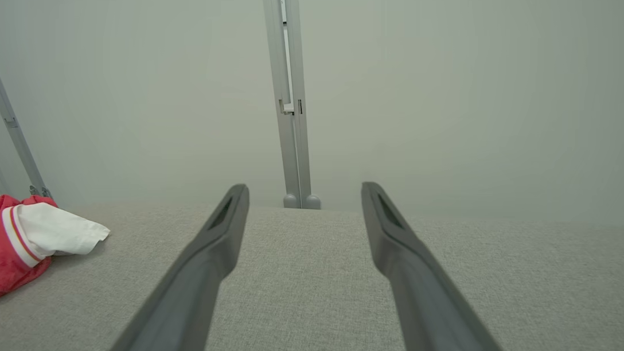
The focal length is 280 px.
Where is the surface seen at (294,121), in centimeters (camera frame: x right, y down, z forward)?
(-4.4, -13.8, 71.1)

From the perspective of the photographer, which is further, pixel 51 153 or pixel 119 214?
pixel 51 153

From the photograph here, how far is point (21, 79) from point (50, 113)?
0.479ft

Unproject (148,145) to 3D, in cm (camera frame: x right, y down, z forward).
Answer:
(-50.8, -9.3, 84.1)

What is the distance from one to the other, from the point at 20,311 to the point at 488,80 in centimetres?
82.5

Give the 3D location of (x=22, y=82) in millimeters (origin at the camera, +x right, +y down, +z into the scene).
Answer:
(-979, -315, 852)

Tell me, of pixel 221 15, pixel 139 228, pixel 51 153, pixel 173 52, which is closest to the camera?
pixel 139 228

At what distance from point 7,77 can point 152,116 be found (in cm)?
60.6

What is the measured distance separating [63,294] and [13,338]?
5.8cm

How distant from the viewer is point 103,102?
2.671 ft

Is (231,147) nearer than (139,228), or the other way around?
(139,228)

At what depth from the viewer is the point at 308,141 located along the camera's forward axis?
0.725m

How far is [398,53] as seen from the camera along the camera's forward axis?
601 mm

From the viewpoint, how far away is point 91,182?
961mm

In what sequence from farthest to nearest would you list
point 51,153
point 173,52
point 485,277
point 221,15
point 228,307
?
point 51,153 → point 173,52 → point 221,15 → point 485,277 → point 228,307

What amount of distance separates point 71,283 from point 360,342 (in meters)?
0.342

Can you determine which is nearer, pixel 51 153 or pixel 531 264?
pixel 531 264

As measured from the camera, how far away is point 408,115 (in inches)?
25.47

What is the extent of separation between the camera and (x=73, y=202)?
3.357 ft

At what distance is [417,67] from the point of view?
0.605 m

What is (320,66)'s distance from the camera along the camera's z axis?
2.117 feet

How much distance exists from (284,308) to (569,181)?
2.274ft

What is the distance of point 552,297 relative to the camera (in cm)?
28.0
